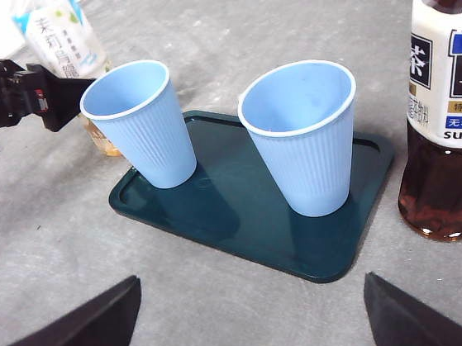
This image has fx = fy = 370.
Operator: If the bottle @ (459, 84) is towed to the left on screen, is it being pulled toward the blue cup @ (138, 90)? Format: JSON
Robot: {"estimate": "yes"}
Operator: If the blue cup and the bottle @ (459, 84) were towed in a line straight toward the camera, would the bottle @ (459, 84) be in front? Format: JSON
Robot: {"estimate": "yes"}
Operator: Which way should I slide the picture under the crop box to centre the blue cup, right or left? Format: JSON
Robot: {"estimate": "right"}
